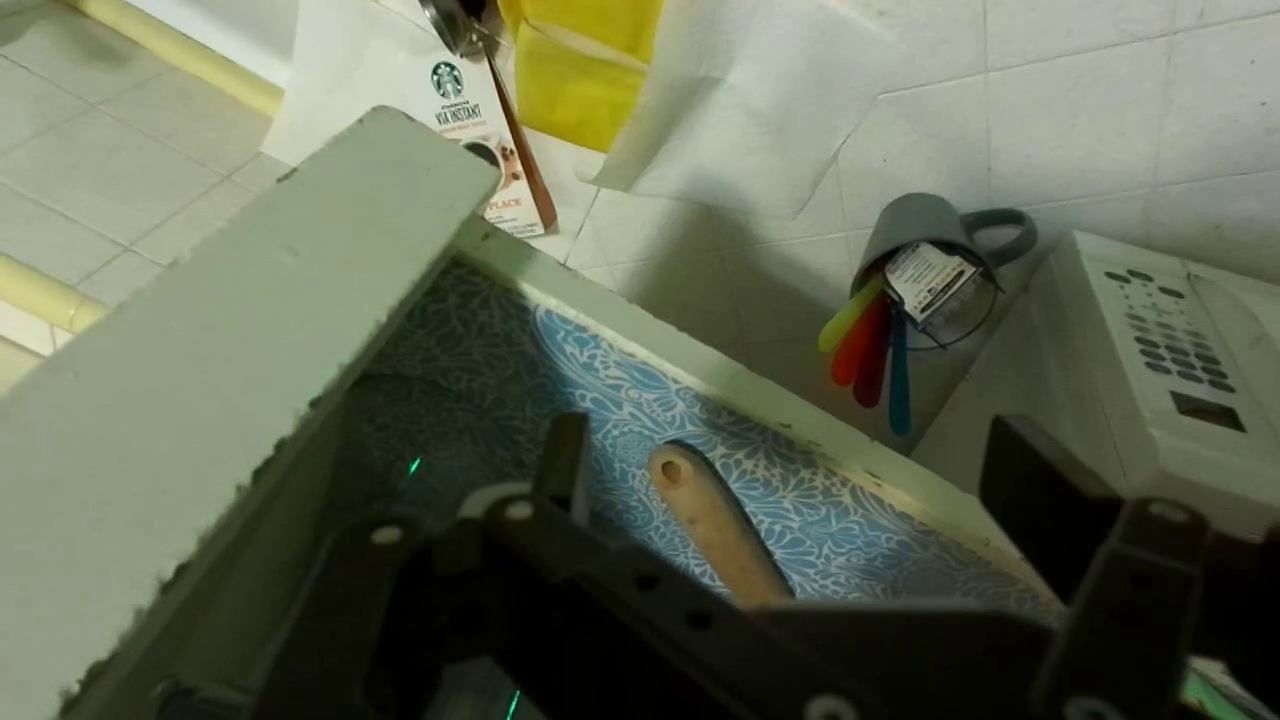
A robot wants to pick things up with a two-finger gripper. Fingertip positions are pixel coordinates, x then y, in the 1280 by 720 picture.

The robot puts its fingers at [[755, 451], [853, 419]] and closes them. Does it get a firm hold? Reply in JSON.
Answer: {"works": false, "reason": "misses"}

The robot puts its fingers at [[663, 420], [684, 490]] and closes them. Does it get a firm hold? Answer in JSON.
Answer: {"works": false, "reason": "finger_hits_object"}

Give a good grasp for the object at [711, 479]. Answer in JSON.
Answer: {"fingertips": [[661, 520], [769, 494]]}

